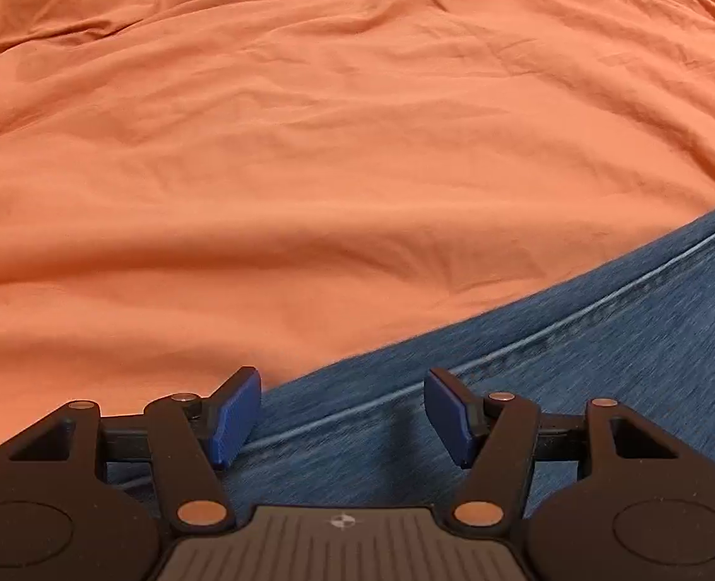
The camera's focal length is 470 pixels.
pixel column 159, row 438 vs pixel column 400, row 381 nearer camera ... pixel column 159, row 438
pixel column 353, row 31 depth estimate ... 0.374 m
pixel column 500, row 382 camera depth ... 0.197 m
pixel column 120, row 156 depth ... 0.293 m
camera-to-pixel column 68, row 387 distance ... 0.194 m
